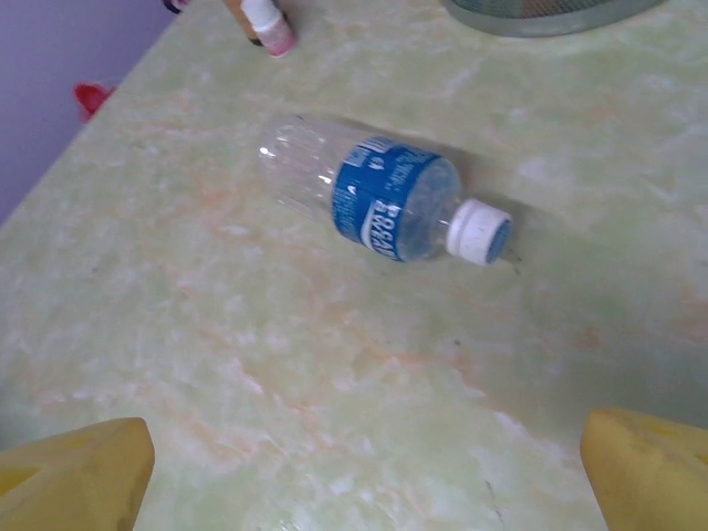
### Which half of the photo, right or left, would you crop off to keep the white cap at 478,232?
left

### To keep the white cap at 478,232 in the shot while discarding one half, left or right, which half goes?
left

